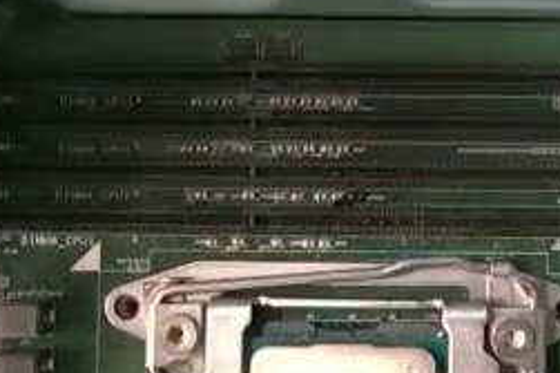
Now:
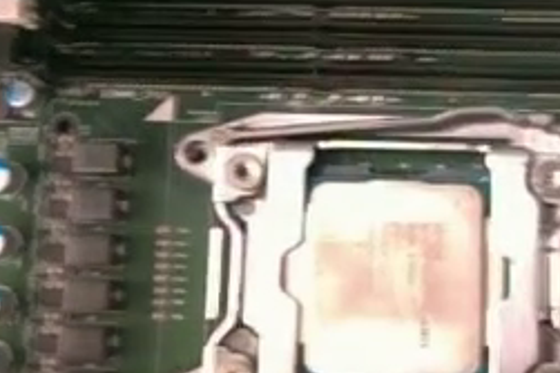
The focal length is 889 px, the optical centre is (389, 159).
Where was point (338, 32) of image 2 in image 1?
[277, 169]
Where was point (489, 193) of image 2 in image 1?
[445, 354]
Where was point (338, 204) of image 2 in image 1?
[278, 372]
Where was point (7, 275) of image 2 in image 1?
out of view
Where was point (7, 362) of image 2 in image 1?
out of view
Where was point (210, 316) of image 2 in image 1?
out of view
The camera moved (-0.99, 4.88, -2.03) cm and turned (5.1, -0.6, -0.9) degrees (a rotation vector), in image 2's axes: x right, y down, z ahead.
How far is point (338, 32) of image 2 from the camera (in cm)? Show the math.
Match in image 1: (277, 169)
Lens distortion: small
Without the rotation = (277, 169) rotated by (-5.1, 0.6, 0.9) degrees = (285, 247)
Parallax in y = 247 − 32 = 215 px
Pixels from centre = 247 − 159 = 88 px
Depth = (focal length × move down − pixels from centre × move ahead) / parallax = (889 × 4.88 − 88 × (-2.03)) / 215 = (4338.32 − (-178.64)) / 215 = 4516.96 / 215 = 21.0 cm
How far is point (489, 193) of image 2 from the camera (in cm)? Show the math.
Match in image 1: (445, 354)
Lens distortion: small
Without the rotation = (445, 354) rotated by (-5.1, 0.6, 0.9) degrees = (452, 440)
Parallax in y = 440 − 193 = 247 px
Pixels from centre = 440 − 159 = 281 px
Depth = (focal length × move down − pixels from centre × move ahead) / parallax = (889 × 4.88 − 281 × (-2.03)) / 247 = (4338.32 − (-570.43)) / 247 = 4908.75 / 247 = 19.9 cm
